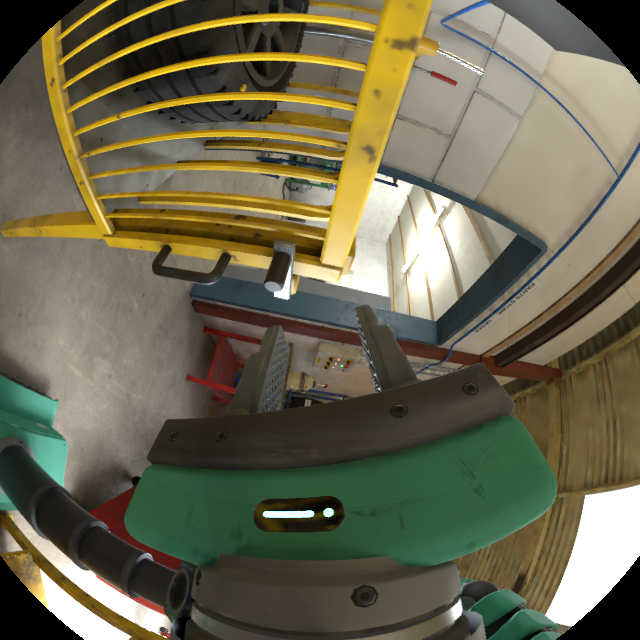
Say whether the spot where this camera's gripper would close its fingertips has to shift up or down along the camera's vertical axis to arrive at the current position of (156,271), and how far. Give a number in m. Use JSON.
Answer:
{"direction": "up", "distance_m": 0.058}

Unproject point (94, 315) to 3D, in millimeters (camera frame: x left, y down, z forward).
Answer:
(1025, -20, 746)

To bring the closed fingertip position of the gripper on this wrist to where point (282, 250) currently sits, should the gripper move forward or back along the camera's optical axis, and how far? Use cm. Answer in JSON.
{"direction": "forward", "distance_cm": 5.9}

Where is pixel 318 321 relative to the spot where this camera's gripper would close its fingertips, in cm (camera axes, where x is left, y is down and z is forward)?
(1.2, 0.5, 163.1)

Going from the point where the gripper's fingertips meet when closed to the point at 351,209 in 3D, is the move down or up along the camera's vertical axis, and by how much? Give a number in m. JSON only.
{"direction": "up", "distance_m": 0.093}

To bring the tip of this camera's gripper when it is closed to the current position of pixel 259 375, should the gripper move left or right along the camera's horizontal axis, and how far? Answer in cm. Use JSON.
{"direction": "left", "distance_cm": 2.9}

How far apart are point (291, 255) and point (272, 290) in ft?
0.13

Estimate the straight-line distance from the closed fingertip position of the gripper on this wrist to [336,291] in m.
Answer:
2.27

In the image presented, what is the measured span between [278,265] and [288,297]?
0.251 ft

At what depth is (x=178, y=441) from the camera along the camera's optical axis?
61 millimetres

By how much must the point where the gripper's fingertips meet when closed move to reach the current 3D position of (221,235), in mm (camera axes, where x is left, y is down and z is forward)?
(107, -97, 81)

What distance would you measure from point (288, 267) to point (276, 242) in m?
0.03

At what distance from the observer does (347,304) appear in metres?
1.88

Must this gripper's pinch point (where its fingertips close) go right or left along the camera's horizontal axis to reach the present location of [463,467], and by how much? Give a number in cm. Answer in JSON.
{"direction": "right", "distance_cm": 2.8}

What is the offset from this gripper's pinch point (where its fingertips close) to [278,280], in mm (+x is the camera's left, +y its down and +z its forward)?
(35, -38, 42)

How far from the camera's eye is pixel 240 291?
1.79m

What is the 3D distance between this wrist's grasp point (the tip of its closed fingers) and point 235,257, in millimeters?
145

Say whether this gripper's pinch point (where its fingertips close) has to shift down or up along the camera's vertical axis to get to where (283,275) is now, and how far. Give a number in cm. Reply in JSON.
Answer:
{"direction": "up", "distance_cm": 4.4}

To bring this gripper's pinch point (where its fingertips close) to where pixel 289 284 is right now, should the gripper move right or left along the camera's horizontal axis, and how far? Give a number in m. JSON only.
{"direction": "left", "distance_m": 0.033}

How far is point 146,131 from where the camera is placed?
0.724ft
